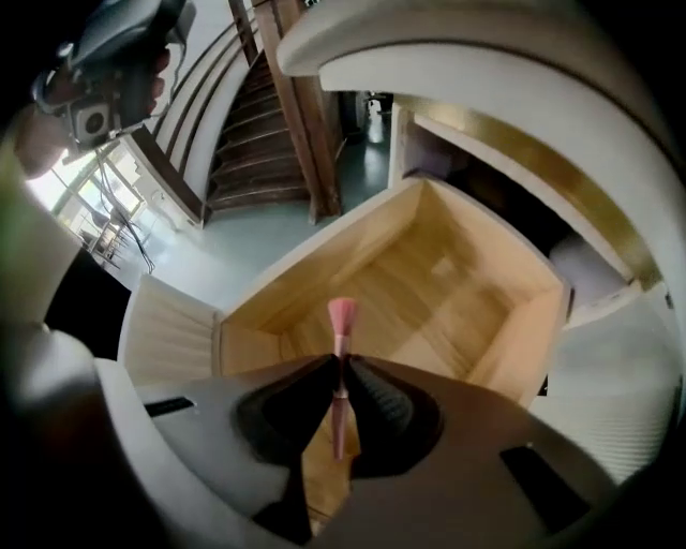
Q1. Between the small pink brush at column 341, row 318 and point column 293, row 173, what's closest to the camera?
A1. small pink brush at column 341, row 318

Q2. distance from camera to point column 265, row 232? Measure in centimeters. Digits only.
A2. 97.6

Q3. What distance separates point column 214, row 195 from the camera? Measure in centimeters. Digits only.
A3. 106.4

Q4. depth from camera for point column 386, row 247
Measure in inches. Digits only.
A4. 10.0

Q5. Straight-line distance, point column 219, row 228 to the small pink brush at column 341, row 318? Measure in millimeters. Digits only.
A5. 1439

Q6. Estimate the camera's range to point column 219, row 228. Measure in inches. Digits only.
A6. 41.9

